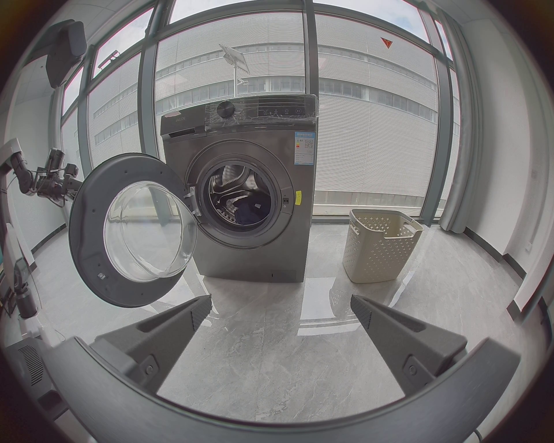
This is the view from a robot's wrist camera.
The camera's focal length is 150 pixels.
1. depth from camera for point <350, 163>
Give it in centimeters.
about 115.3 cm
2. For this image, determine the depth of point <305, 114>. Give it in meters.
about 0.405 m
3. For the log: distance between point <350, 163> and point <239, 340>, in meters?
about 1.403 m
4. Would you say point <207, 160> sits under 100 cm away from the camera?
yes
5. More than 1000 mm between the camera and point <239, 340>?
no
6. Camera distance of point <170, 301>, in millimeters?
about 619 mm
